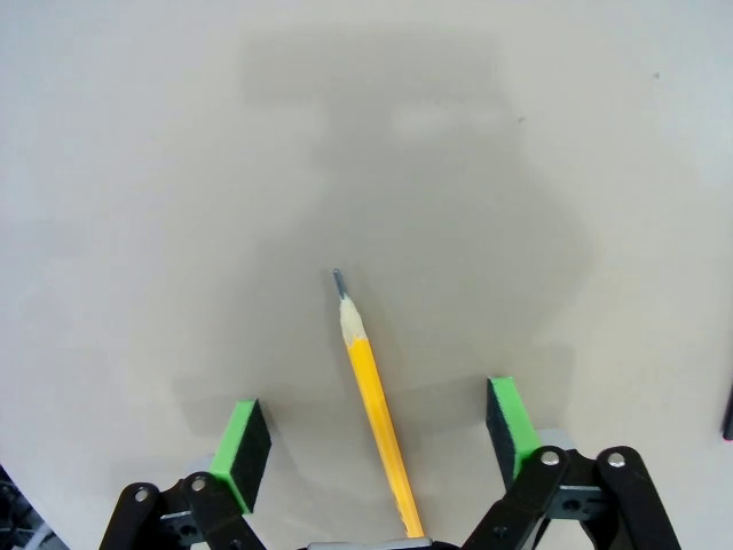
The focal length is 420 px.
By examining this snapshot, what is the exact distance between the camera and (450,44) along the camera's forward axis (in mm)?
108

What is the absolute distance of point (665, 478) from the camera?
6.45 inches

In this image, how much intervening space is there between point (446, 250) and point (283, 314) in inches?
2.30

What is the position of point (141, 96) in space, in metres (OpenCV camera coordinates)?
(-0.078, -0.064, 0.116)

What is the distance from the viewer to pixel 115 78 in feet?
0.371

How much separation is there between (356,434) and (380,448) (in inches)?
0.45

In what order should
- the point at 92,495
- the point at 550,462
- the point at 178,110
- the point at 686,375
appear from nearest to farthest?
the point at 550,462 < the point at 178,110 < the point at 686,375 < the point at 92,495

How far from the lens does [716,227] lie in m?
0.121

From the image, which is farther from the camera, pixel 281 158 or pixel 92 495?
pixel 92 495

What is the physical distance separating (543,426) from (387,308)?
0.082m

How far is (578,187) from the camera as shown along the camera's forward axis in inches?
4.74

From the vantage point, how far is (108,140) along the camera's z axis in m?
0.121

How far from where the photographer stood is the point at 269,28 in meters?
0.108

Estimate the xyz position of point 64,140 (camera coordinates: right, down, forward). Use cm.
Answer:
(-11.7, -5.5, 12.0)

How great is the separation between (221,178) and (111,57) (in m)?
0.065

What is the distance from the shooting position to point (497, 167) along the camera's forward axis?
12.0 centimetres

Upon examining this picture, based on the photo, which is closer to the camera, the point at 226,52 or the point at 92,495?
the point at 226,52

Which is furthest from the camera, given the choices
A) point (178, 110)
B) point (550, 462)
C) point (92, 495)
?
point (92, 495)

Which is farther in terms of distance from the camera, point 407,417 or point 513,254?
point 407,417

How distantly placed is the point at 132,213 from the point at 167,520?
0.102 meters

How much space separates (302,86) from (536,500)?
0.129 m

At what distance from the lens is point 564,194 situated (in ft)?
0.399

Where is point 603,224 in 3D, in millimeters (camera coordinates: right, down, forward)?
(78, -20, 124)
